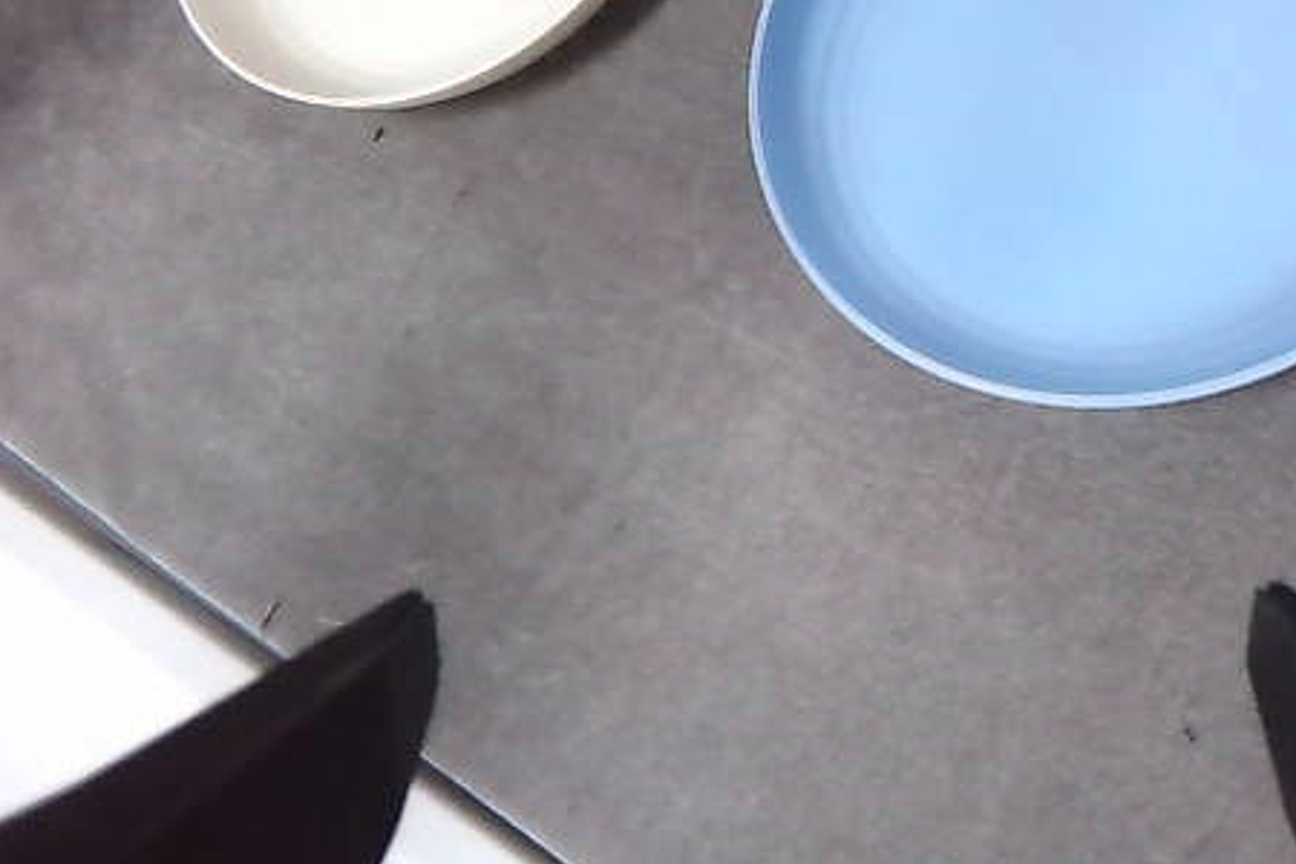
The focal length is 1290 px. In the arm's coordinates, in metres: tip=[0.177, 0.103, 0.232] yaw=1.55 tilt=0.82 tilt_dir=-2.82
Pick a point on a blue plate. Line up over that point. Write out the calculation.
Blue plate: pixel (1144, 50)
Going straight down, the gripper lands at: (1140, 769)
Error right in the image ≈ 0.018 m
Error up in the image ≈ 0.186 m
Image right, in the arm's axes = (cos(yaw), sin(yaw)) = (cos(1.55), sin(1.55)) = (0.021, 1.000)
Image up, in the arm's axes = (-sin(yaw), cos(yaw)) = (-1.000, 0.021)
Move = error right · image right + error up · image up = 0.018 · (0.021, 1.000) + 0.186 · (-1.000, 0.021) = (-0.186, 0.022) m
Target = tip + move = (0.177, 0.103) + (-0.186, 0.022) = (-0.009, 0.125) m
Distance to move = √((-0.186)² + 0.022²) = 0.187 m
Already lined up (within 0.02 m)? 0.187 ≥ 0.02, so no
